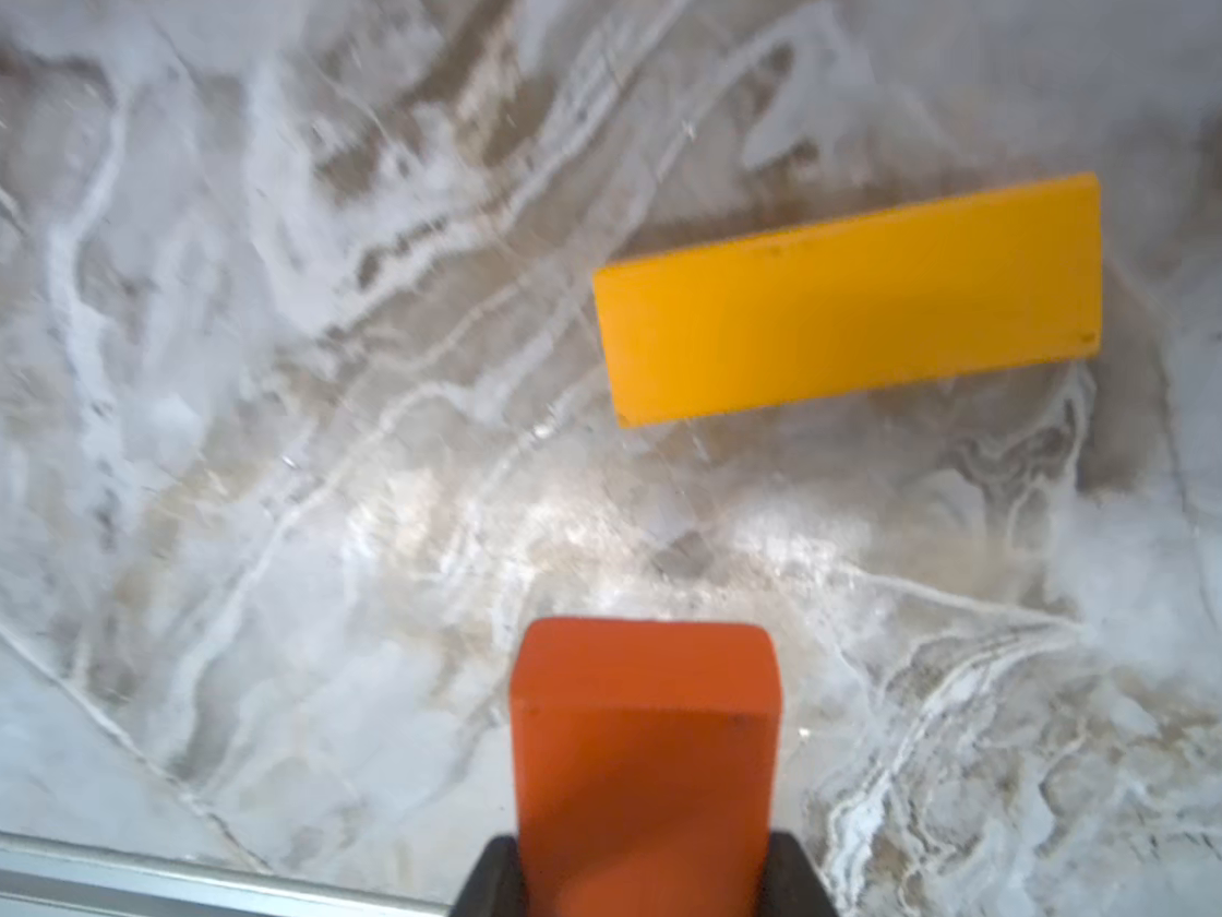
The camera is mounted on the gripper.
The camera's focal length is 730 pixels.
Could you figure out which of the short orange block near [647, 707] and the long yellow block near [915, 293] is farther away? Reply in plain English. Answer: The farther one is the long yellow block.
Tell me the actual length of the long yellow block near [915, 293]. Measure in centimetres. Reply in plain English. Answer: I'd say 8.9 cm.
